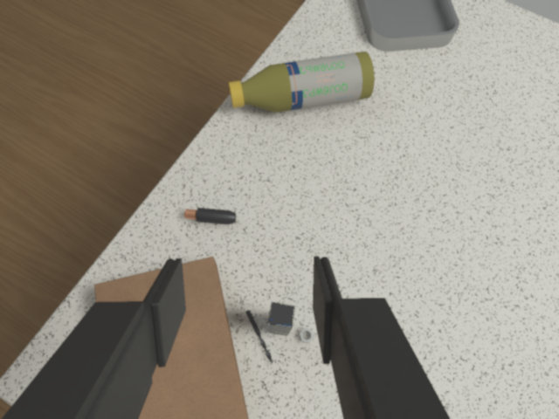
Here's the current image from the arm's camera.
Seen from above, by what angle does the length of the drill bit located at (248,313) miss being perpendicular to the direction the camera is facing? 63 degrees
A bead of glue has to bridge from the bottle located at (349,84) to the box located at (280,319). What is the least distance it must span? 9 inches
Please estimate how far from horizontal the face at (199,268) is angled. 0 degrees
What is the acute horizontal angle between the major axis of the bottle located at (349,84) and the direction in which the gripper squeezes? 11 degrees
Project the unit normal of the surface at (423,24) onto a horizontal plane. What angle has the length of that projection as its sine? 0 degrees
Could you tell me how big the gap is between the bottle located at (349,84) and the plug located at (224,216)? 5 inches
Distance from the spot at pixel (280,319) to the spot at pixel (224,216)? 6 inches
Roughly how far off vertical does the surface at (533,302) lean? 90 degrees
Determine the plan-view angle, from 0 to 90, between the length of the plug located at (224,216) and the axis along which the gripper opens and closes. 6 degrees
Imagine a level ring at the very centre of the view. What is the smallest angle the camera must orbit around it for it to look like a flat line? 68 degrees
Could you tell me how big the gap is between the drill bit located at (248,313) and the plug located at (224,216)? 4 inches
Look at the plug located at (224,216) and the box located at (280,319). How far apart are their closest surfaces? 4 inches
